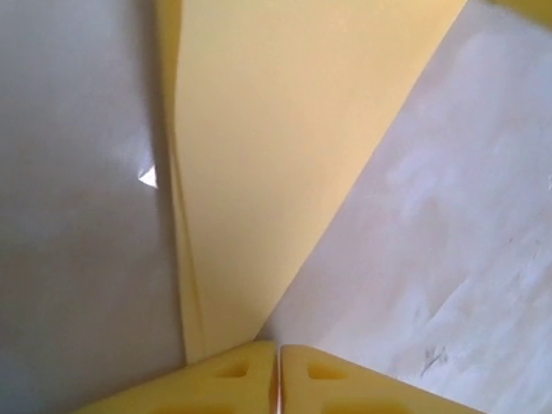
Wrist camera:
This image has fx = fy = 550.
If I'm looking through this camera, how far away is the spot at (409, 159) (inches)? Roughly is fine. 4
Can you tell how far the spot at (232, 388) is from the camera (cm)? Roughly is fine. 8
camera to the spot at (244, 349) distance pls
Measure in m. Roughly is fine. 0.09
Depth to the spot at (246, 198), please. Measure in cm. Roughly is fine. 8
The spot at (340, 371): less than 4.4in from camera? Yes
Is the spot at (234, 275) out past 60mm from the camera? Yes
